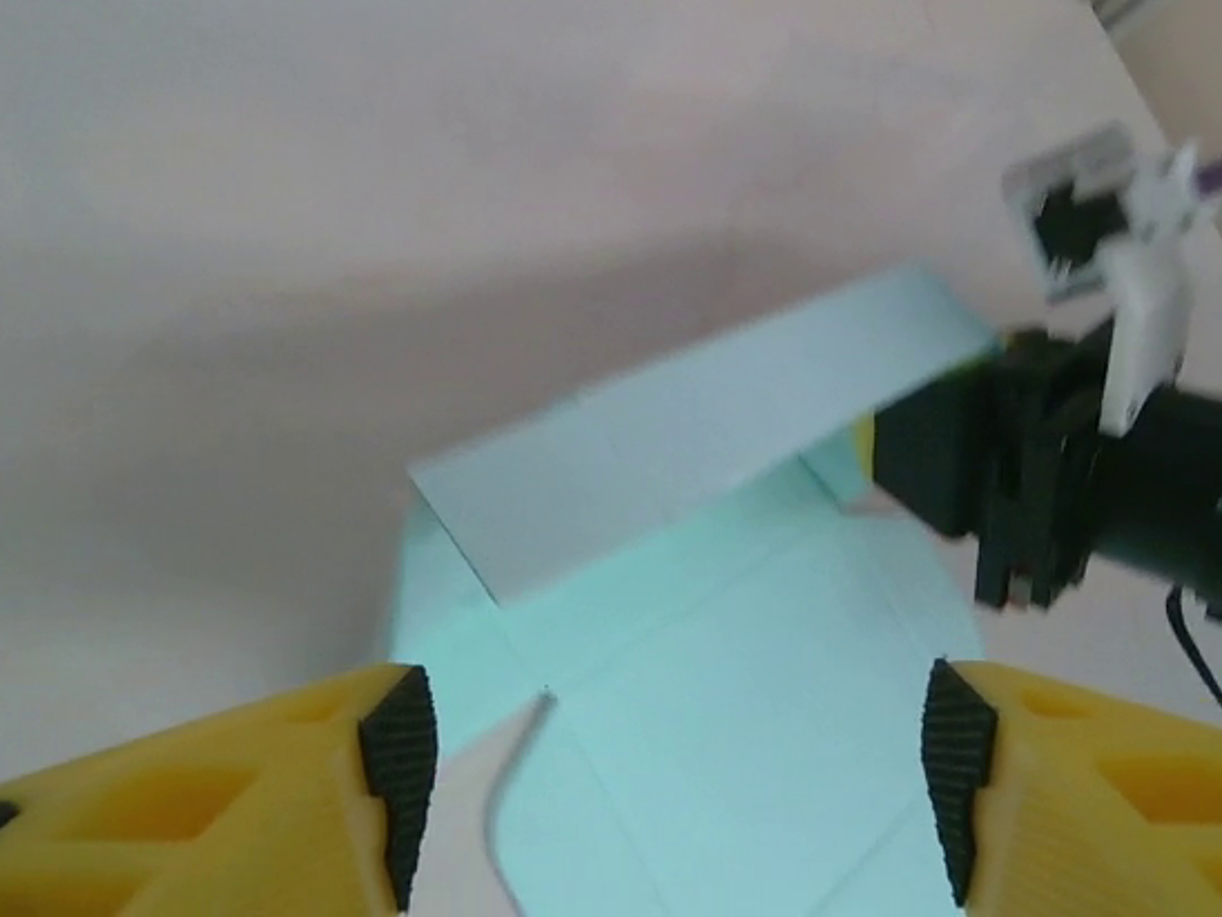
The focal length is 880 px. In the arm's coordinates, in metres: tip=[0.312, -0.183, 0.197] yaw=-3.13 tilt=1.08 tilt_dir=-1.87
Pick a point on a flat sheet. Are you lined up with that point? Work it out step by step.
Flat sheet: pixel (710, 739)
Spot straight below the gripper: (347, 829)
Offset right in the image ≈ 0.110 m
Offset up in the image ≈ 0.030 m
Image right, in the arm's axes = (cos(yaw), sin(yaw)) = (cos(-3.13), sin(-3.13)) = (-1.000, -0.012)
Image up, in the arm's axes = (-sin(yaw), cos(yaw)) = (0.012, -1.000)
Move = offset right × image right + offset up × image up = 0.110 × (-1.000, -0.012) + 0.030 × (0.012, -1.000) = (-0.110, -0.031) m
Goal = tip + move = (0.312, -0.183) + (-0.110, -0.031) = (0.202, -0.214) m
Distance to move = √((-0.110)² + (-0.031)²) = 0.114 m
Lined up (within 0.02 m)? 0.114 ≥ 0.02, so no
